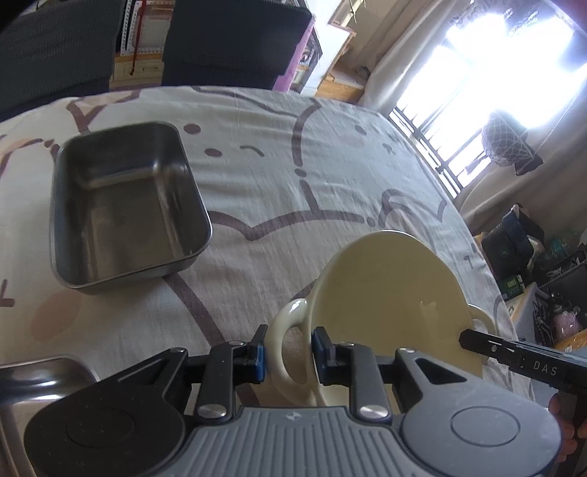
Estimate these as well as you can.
1. What's the camera's distance to the cream two-handled bowl near column 396, row 294? Reply in plain English.
It's 209 mm away.
2. What's the z-distance of the point at column 363, row 100 from the camera? Reply in plain English.
The point at column 363, row 100 sits about 2157 mm away.
3. Tell me the distance from the viewpoint to the rectangular steel dish near column 121, row 206. Reply in plain English.
Roughly 188 mm from the viewpoint.
4. What's the distance from my viewpoint to the point at column 366, row 59? Reply in plain English.
Roughly 2133 mm from the viewpoint.
5. Determine the distance from the cream two-handled bowl near column 396, row 294 to the rectangular steel dish near column 121, row 206. Reply in plain English.
I'd say 236 mm.
6. Roughly how far is the point at column 302, row 96 from the point at column 405, row 55 in the actual scene? Reply in plain English.
Around 2318 mm.
7. I wonder if the point at column 302, row 96 is further away from the camera than the point at column 158, row 288. Write 1 for yes and 0 for no.
1
8. Of the two, the point at column 405, row 55 and the point at column 230, row 231, which one is farther back? Reply in plain English.
The more distant is the point at column 405, row 55.
